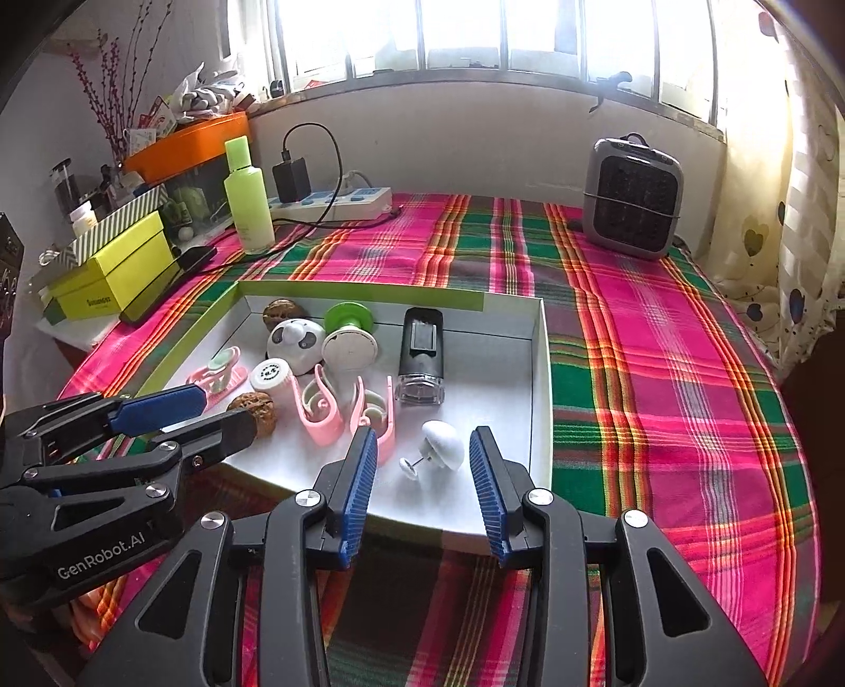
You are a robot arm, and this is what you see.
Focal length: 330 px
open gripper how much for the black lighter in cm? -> A grasp on the black lighter requires a jaw opening of about 2.4 cm.
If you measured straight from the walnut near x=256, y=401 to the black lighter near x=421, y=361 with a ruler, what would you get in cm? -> The black lighter near x=421, y=361 lies at a distance from the walnut near x=256, y=401 of about 9.5 cm.
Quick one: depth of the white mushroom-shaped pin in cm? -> Judging by eye, the white mushroom-shaped pin is 13.8 cm from the camera.
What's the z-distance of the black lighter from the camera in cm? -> Measured from the camera, the black lighter is 17.7 cm away.
